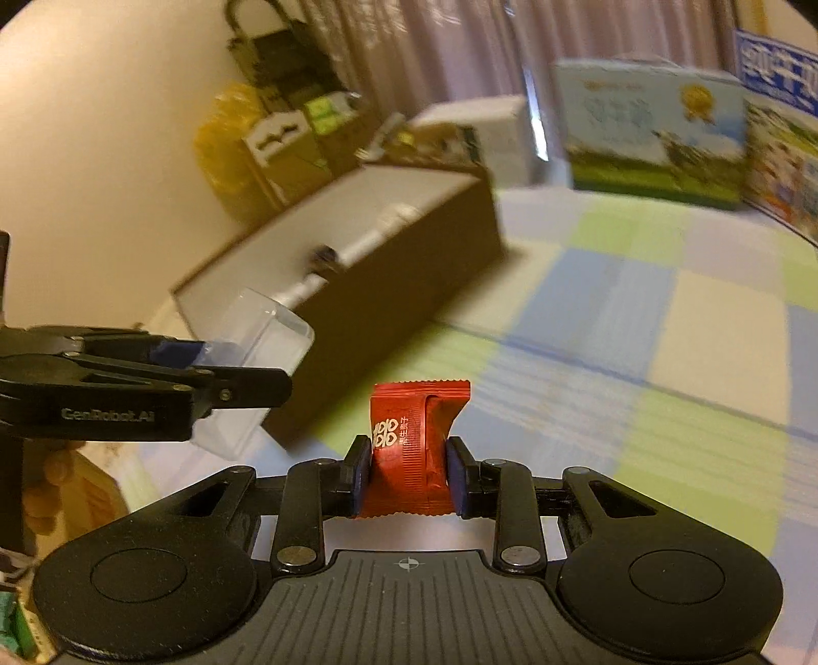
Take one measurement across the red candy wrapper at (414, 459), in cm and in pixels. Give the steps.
True size: about 4.7 cm
Edges: (410, 512), (421, 382)
Size in pixels = sqrt((421 - 410)^2 + (512 - 382)^2) = 130 px
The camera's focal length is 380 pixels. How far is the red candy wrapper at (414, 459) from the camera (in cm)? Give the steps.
Depth = focal length * true size / size in pixels = 380 * 4.7 / 130 = 13.7 cm
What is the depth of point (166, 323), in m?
1.30
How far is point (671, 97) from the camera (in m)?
0.32
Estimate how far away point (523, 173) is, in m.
0.54
